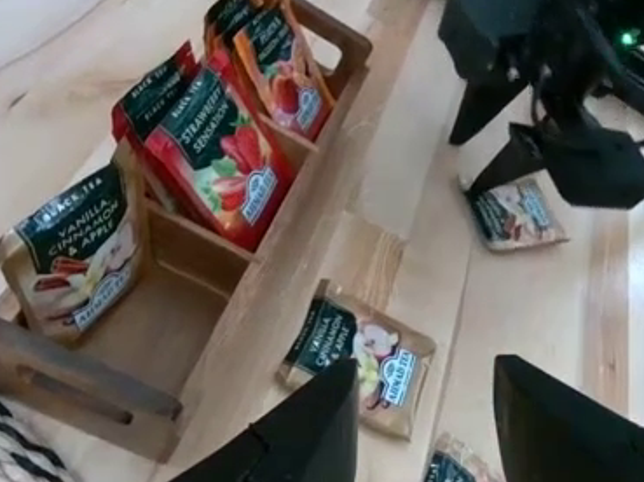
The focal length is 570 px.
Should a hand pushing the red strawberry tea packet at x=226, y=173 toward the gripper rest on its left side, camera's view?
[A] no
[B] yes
B

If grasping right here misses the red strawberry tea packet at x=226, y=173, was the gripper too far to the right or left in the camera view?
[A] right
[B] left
A

